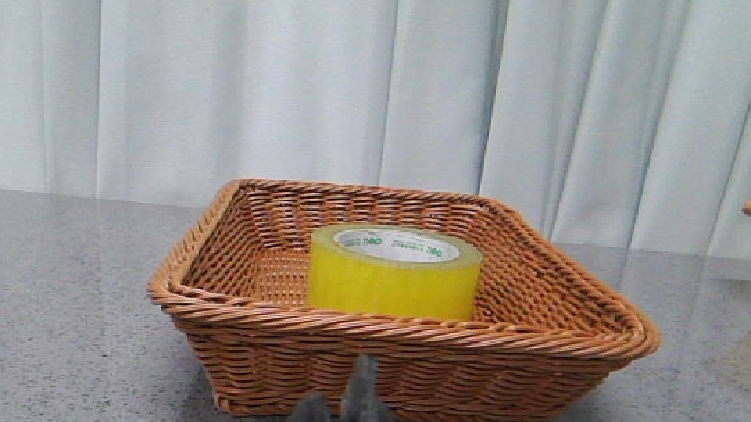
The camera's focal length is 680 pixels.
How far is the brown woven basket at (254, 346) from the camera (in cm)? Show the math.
True span ≈ 23.8 cm
Edges: (148, 292), (643, 315)
Span in the image = √((643 - 148)² + (315 - 292)²) = 496 px
Depth = focal length × true span / span in the image = 680 × 23.8 / 496 = 32.6 cm
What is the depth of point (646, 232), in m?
0.802
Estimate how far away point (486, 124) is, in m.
0.757
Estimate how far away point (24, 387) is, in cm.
34.6
